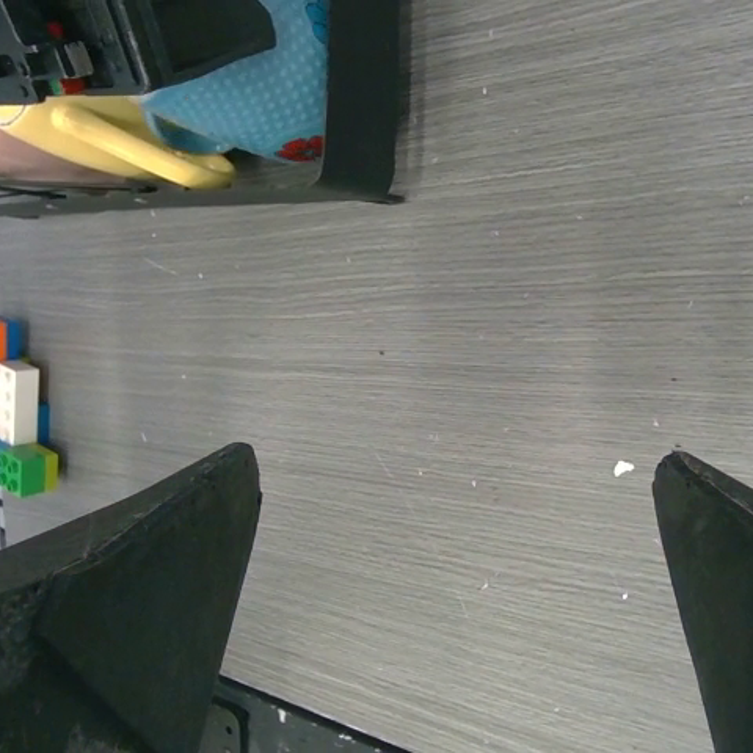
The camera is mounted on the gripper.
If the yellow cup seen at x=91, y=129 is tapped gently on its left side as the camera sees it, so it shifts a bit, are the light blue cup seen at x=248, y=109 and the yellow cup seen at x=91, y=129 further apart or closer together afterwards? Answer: closer together
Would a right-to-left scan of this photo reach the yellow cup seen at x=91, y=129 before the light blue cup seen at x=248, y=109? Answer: no
